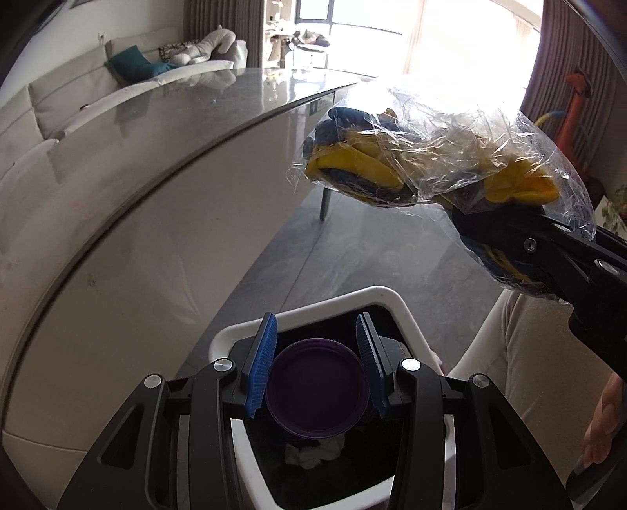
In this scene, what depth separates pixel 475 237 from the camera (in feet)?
0.24

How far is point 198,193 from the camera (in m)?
0.21

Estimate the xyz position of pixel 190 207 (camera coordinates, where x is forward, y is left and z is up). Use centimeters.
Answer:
(21.2, 12.3, 5.4)

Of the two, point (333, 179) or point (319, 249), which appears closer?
point (333, 179)

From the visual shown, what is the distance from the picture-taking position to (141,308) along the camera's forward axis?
18.7 cm

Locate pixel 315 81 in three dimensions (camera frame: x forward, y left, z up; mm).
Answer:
(440, -2, 416)

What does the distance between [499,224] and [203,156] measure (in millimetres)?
232

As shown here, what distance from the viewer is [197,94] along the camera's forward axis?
1.144 ft

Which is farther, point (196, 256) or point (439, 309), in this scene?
point (439, 309)

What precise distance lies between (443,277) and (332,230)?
362mm

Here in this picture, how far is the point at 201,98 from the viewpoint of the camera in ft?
1.06

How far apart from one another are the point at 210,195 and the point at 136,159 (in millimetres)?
95

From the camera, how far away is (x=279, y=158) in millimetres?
342

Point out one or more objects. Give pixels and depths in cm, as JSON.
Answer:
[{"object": "white-rimmed bin", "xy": [385, 294], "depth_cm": 25.0}, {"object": "purple lid", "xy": [315, 385], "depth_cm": 9.6}, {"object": "table", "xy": [165, 129], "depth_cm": 22.5}]

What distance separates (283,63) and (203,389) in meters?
4.24

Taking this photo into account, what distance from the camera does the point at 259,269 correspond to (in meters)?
0.61

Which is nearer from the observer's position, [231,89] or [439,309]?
[231,89]

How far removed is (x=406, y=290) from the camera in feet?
1.97
